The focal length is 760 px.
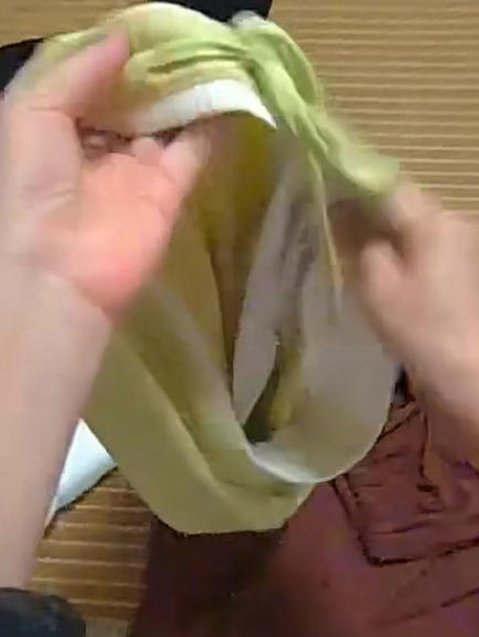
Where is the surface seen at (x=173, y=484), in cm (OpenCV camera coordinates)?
(-4.8, 12.1, 54.1)

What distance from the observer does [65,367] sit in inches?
10.97

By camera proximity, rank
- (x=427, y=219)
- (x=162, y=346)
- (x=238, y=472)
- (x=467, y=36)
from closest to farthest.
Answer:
(x=427, y=219), (x=162, y=346), (x=238, y=472), (x=467, y=36)

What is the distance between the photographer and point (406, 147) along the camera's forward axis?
1415 millimetres

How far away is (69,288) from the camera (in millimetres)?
279

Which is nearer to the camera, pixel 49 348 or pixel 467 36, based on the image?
pixel 49 348

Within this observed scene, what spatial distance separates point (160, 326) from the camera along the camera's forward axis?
46.2 centimetres

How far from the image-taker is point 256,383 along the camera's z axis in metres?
0.52

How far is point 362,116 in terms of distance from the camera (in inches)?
54.81

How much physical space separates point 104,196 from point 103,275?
3.8 cm

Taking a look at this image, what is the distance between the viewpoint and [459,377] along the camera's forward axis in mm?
378

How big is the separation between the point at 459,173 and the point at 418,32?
0.24 meters

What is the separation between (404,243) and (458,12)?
3.400 ft

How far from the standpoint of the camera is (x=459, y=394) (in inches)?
14.86

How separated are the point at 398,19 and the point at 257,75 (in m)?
1.09

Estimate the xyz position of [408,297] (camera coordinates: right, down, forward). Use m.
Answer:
(0.084, -0.010, 0.386)

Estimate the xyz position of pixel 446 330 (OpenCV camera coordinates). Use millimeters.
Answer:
(103, 7, 382)

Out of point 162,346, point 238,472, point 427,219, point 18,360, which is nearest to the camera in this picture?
point 18,360

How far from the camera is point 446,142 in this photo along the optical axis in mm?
1381

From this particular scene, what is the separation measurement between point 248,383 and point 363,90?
3.199 feet

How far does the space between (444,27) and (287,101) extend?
3.590ft

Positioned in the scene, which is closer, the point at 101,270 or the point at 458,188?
the point at 101,270

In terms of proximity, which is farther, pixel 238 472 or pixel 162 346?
pixel 238 472
